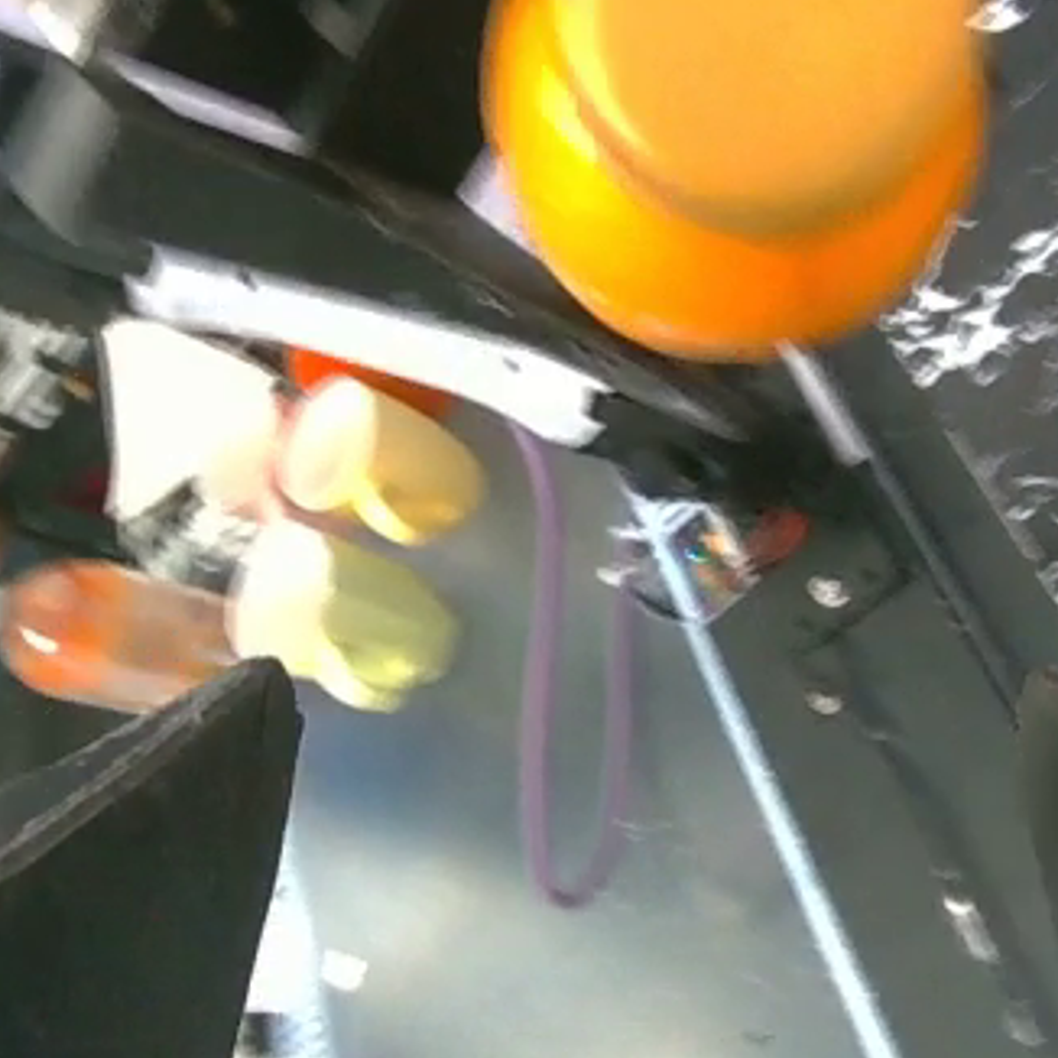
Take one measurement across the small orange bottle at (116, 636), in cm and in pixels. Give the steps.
True size: about 9.1 cm
Edges: (102, 704), (132, 568)
Apparent size = sqrt((132 - 102)^2 + (704 - 568)^2) = 139 px
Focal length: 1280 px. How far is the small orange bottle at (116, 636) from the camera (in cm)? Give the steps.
Depth = focal length * true size / apparent size = 1280 * 9.1 / 139 = 83.8 cm
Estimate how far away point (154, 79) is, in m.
0.199
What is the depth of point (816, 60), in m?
0.113
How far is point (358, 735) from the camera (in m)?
0.825
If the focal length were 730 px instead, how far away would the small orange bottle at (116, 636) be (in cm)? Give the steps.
Depth = focal length * true size / apparent size = 730 * 9.1 / 139 = 47.8 cm
